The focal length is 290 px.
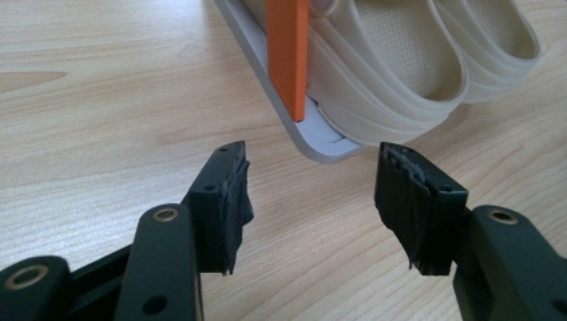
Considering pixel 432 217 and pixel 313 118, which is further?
pixel 313 118

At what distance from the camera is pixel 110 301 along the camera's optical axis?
6.2 cm

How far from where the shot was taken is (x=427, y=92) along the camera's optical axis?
184mm

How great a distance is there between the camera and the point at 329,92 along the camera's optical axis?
0.585 ft

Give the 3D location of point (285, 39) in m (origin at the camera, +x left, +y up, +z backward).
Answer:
(-0.001, 0.068, -0.162)

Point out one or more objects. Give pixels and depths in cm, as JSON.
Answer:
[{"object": "shoe rack", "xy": [314, 143], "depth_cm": 18.4}]

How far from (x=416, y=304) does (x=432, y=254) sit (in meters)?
0.125

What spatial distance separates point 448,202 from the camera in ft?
0.235

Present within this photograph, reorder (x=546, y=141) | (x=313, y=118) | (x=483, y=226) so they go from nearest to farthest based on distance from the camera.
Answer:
1. (x=483, y=226)
2. (x=313, y=118)
3. (x=546, y=141)

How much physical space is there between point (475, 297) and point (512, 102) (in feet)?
1.042

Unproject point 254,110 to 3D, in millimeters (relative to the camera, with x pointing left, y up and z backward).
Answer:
(19, 33, -192)

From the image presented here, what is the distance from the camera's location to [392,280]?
0.584 ft

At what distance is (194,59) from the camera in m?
0.192

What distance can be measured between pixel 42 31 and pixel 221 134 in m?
0.117

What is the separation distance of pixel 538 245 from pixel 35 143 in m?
0.195

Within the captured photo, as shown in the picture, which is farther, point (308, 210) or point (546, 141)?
point (546, 141)

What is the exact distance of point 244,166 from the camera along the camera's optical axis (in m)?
0.096

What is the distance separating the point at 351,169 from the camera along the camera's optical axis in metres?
0.199
